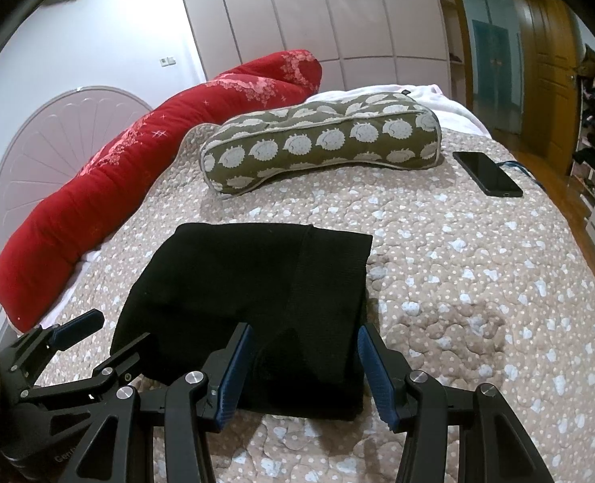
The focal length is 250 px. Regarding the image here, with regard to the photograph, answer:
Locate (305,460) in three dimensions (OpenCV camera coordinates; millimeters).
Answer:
(4, 140, 113)

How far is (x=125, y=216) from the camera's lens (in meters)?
0.481

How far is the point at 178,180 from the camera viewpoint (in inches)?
20.65

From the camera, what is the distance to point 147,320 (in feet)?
0.543

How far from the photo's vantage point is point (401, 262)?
0.720ft

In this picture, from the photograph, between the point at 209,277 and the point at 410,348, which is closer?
the point at 410,348

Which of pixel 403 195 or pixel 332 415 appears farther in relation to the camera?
pixel 403 195

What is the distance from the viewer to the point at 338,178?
36.3 cm

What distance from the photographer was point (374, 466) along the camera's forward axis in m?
0.099

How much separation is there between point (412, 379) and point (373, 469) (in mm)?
97

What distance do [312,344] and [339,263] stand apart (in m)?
0.062

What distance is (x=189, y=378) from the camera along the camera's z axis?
69 mm

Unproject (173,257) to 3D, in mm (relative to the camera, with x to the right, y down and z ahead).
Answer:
(-113, 12, 206)

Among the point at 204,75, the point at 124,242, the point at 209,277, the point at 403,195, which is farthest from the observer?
the point at 204,75

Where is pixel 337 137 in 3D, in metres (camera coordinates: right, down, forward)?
(0.057, -0.153, 0.335)

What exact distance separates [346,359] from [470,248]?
0.177 metres

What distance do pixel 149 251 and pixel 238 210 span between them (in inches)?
6.46

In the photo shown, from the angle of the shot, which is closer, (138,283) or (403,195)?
(138,283)

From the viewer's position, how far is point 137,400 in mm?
57

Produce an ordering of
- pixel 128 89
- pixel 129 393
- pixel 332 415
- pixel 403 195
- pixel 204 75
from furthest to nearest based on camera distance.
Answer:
1. pixel 204 75
2. pixel 128 89
3. pixel 403 195
4. pixel 332 415
5. pixel 129 393

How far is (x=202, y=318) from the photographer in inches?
6.69

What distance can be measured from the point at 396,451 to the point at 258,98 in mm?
938

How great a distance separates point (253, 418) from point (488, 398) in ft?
0.506
